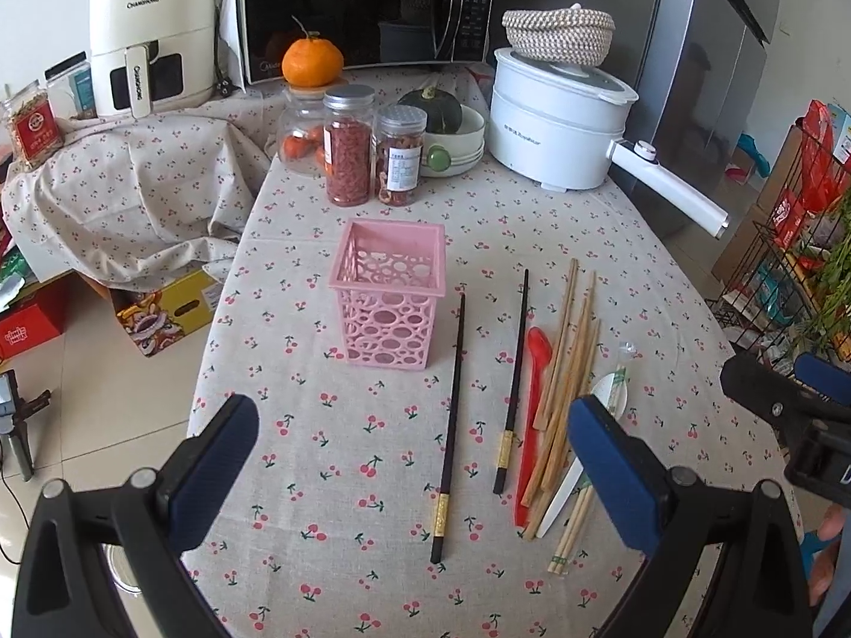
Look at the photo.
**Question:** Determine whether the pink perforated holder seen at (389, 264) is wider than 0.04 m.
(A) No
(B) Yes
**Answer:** (B) Yes

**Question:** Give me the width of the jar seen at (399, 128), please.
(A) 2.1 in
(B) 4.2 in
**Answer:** (A) 2.1 in

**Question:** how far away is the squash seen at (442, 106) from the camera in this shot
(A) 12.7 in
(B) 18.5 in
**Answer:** (B) 18.5 in

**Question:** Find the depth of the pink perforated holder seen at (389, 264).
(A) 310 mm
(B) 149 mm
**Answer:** (A) 310 mm

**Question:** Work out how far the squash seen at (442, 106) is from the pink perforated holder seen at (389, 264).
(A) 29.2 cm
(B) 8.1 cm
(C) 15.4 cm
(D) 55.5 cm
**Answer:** (A) 29.2 cm

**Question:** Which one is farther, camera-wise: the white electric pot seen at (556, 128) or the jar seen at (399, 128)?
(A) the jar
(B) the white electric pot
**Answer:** (B) the white electric pot

